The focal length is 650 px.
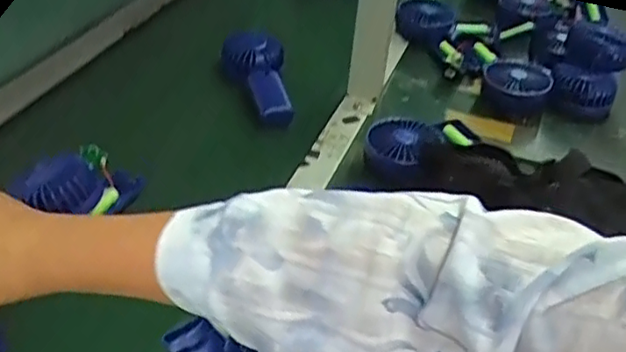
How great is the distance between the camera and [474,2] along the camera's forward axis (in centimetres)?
81.3

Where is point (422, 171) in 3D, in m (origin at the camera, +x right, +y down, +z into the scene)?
(0.107, -0.005, 0.641)

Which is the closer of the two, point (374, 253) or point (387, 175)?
point (374, 253)

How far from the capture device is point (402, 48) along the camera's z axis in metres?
0.772

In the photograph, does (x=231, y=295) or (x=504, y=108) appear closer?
(x=231, y=295)

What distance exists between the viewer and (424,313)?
11.69 inches

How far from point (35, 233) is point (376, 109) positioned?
1.528ft

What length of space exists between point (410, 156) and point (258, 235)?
35.0 centimetres

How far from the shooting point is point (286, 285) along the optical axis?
32.5 centimetres

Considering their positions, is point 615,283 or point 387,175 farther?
point 387,175

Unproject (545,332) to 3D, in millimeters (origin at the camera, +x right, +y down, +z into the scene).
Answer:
(90, 60, 251)

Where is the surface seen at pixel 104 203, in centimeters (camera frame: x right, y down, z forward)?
(-20.7, 2.7, 64.6)

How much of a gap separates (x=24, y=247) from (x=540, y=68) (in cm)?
57.9

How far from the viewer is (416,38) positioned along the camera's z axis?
0.829 m

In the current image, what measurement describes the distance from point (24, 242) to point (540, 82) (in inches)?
23.17

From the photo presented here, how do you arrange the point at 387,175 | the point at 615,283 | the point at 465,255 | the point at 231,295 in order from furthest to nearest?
the point at 387,175 → the point at 231,295 → the point at 465,255 → the point at 615,283

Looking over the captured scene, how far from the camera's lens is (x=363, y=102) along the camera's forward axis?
743mm

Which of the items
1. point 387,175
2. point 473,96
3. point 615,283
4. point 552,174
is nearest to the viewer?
point 615,283

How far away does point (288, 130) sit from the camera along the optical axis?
0.742 m

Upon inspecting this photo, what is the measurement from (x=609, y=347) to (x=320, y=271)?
0.133 metres

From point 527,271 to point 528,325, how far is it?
0.023 m

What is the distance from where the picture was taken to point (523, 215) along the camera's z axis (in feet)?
0.968

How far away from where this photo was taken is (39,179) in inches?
23.53
